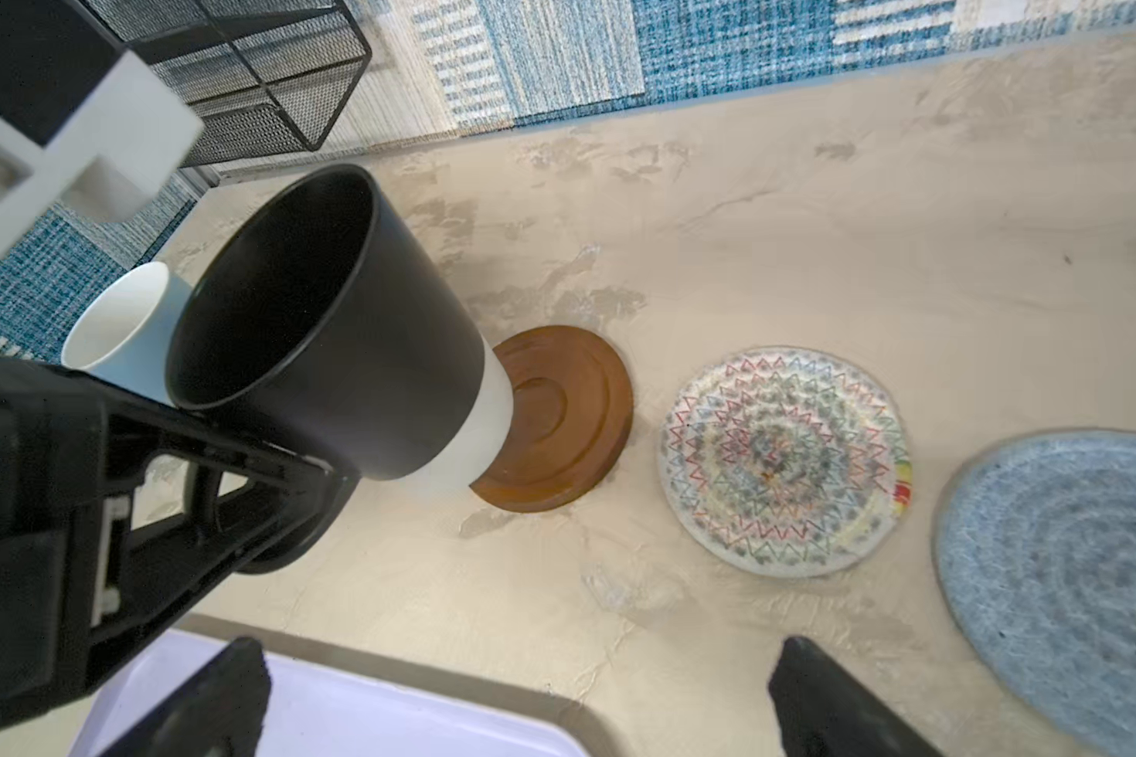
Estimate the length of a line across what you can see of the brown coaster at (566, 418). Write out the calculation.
True size ≈ 10.6 cm
Endpoints: (541, 511), (573, 326)
Size in the image = √((573 − 541)² + (511 − 326)²) = 188 px
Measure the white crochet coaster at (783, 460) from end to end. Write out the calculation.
True size ≈ 10.6 cm
Endpoints: (784, 347), (784, 577)
Size in the image = 577 − 347 = 230 px
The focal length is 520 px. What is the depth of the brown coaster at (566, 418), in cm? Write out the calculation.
Depth = focal length × true size ÷ size in the image = 520 × 10.6 ÷ 188 = 29.3 cm
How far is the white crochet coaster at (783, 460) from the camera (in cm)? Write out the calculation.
Depth = focal length × true size ÷ size in the image = 520 × 10.6 ÷ 230 = 24.0 cm
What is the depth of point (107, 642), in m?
0.12
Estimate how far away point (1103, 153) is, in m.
0.26
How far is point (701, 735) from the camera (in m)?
0.20
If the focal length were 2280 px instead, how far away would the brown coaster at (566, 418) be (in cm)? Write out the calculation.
Depth = focal length × true size ÷ size in the image = 2280 × 10.6 ÷ 188 = 128.6 cm
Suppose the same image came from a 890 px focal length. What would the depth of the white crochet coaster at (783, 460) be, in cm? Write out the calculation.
Depth = focal length × true size ÷ size in the image = 890 × 10.6 ÷ 230 = 41.0 cm
